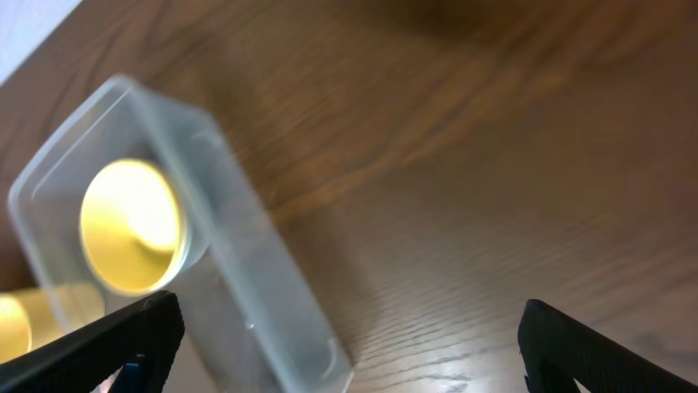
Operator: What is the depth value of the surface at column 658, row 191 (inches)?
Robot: The depth is 9.2 inches.
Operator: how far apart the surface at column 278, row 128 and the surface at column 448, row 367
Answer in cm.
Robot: About 25.4 centimetres.
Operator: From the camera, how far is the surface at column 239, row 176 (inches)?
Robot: The surface at column 239, row 176 sits about 13.7 inches away.
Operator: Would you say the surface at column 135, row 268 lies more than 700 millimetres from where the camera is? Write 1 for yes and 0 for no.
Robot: 0
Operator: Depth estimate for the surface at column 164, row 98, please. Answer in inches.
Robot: 14.7 inches or so.
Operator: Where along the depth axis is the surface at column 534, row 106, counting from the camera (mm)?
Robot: The depth is 255 millimetres.
